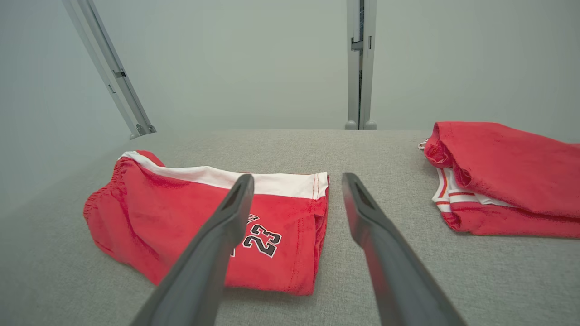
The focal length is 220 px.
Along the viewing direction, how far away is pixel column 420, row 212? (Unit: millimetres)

244 millimetres.

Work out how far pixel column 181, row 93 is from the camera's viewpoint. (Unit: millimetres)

956 millimetres.

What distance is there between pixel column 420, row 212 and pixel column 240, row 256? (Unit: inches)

7.6 inches.

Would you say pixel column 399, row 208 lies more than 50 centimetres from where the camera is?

No.

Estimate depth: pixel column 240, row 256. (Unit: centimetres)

19.9 centimetres.

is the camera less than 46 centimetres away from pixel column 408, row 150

Yes.

